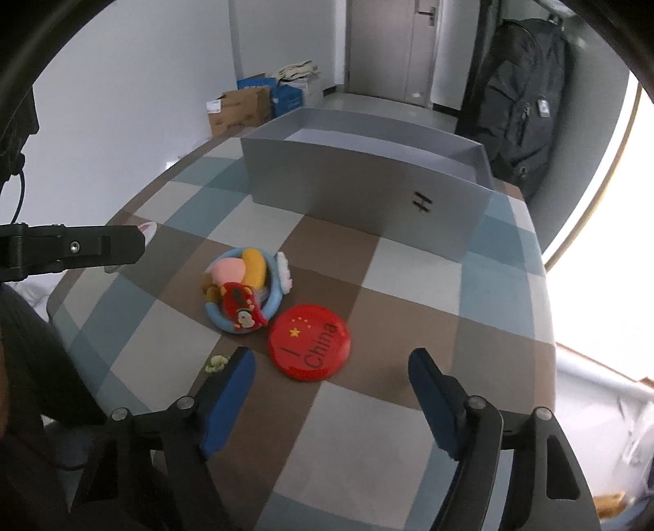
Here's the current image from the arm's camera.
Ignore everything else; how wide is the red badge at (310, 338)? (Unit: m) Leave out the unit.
0.042

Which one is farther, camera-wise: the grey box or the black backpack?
black backpack

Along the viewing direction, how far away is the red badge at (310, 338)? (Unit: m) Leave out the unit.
0.127

